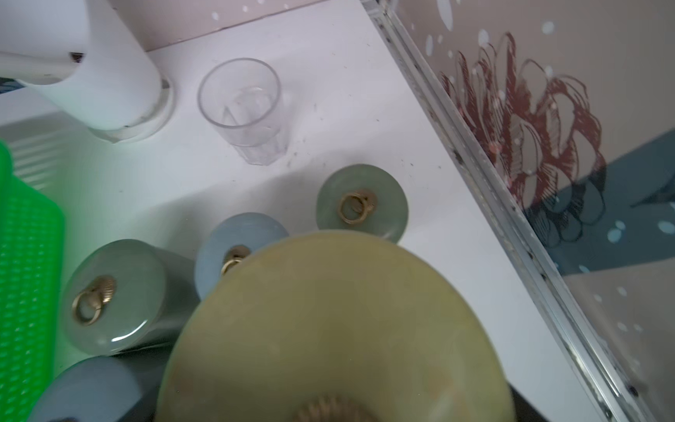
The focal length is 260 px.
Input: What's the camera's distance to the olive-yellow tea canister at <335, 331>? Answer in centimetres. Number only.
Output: 5.4
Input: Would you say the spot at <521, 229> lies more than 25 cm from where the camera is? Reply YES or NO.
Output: YES
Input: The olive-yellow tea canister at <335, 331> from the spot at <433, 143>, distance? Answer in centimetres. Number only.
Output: 33.3
